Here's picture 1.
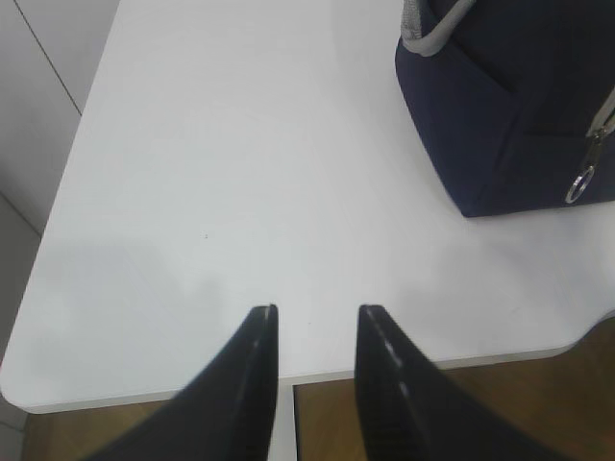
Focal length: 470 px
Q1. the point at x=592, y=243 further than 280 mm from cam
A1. Yes.

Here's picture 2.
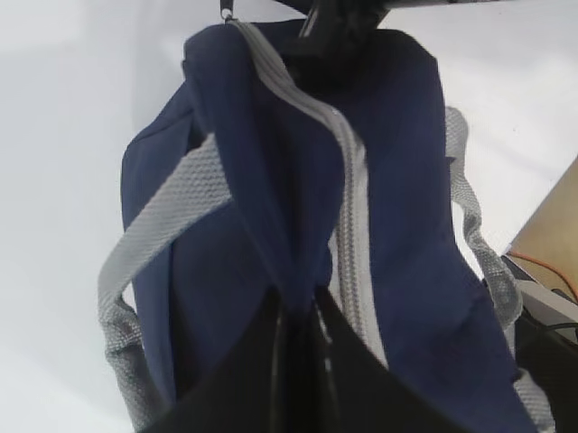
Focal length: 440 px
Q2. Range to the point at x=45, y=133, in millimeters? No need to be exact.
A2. The depth is 371 mm.

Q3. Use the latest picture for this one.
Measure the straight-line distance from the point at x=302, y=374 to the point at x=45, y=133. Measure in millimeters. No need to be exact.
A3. About 355 mm apart.

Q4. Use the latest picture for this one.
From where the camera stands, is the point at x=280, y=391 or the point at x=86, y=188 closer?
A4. The point at x=280, y=391 is nearer the lens.

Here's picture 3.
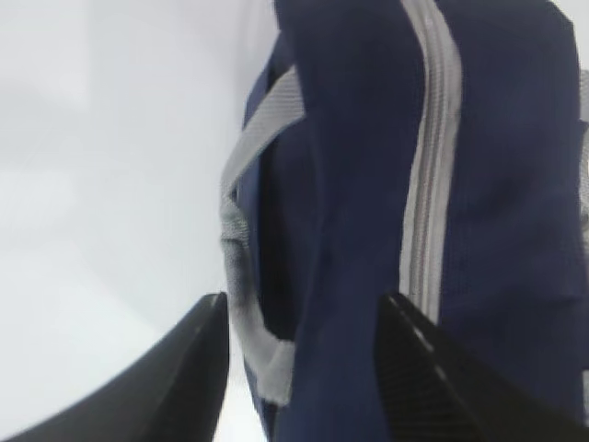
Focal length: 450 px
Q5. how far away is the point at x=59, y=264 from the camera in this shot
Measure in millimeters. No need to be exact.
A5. Roughly 369 mm from the viewpoint.

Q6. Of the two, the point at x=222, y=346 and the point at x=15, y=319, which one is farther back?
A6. Farther: the point at x=15, y=319

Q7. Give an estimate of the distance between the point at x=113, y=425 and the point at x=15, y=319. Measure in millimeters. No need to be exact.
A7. The distance is about 368 mm.

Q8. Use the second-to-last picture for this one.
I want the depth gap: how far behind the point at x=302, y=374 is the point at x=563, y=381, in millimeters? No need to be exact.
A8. Something like 556 mm.

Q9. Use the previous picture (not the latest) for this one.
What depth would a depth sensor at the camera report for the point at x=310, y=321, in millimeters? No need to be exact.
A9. The point at x=310, y=321 sits about 97 mm away.

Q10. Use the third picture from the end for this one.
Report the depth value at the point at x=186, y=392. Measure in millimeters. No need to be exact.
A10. 79 mm from the camera.

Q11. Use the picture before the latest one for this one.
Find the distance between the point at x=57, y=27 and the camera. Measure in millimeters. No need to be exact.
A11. Around 377 mm.

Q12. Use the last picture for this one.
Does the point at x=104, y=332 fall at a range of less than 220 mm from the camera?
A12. No.

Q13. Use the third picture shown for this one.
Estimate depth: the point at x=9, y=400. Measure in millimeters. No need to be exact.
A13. That's 363 mm.

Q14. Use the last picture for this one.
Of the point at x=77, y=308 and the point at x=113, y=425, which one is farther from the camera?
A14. The more distant is the point at x=77, y=308.

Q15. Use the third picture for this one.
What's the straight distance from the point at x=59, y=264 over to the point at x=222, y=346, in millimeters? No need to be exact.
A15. Best guess: 312 mm.

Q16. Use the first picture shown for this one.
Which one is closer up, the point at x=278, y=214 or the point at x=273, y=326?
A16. The point at x=273, y=326 is closer to the camera.

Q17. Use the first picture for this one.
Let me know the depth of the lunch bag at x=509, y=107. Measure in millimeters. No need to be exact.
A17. I'd say 309 mm.

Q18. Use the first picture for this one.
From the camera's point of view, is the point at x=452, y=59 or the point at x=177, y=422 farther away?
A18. That would be the point at x=452, y=59.

